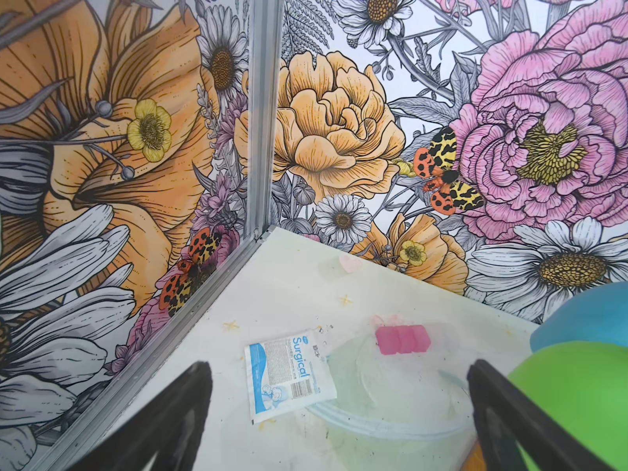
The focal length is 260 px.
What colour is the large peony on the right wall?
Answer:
The large peony is pink.
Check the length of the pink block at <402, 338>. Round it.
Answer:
9 centimeters
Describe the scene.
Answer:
A white surface sits in a corner between two panels printed with large flowers and spotted butterflies. A white-and-blue packet and a small pink object lie on it, near a clear item with a pale curved rim. Rounded blue and green objects are at the right edge, and two dark gripper fingers reach in from the bottom.
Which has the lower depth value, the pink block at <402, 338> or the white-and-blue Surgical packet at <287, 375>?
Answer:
the white-and-blue Surgical packet
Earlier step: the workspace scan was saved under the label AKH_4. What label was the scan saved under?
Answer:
AKH_4
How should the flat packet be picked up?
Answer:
Pinch an edge gently, without tearing it.
